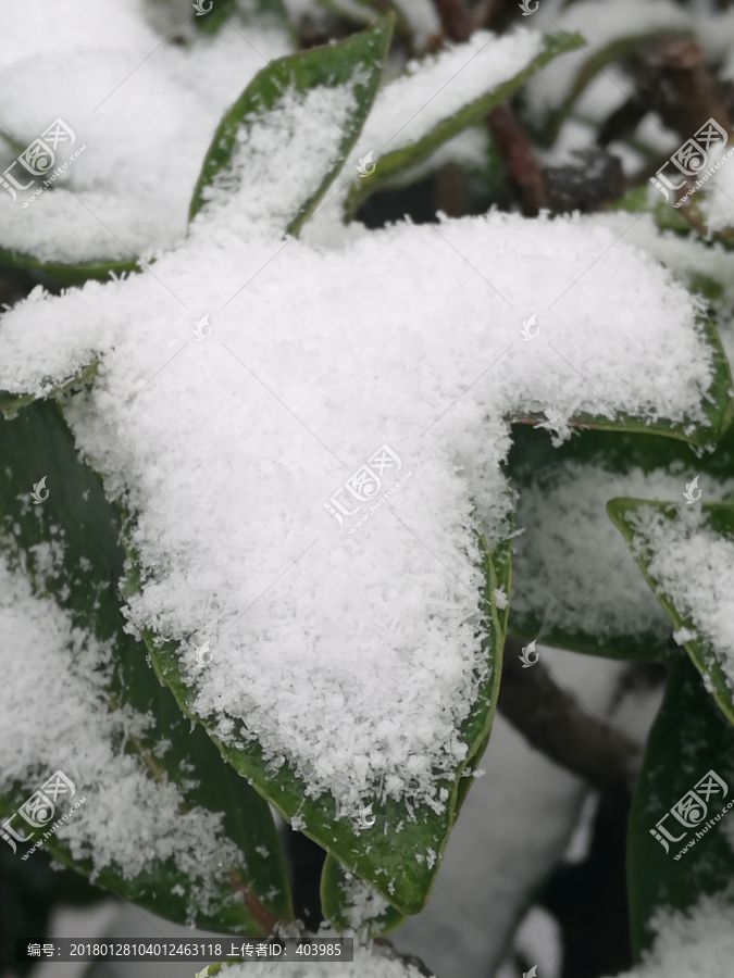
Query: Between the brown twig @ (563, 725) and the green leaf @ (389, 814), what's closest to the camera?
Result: the green leaf
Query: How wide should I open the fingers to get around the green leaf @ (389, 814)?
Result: 5.8 cm
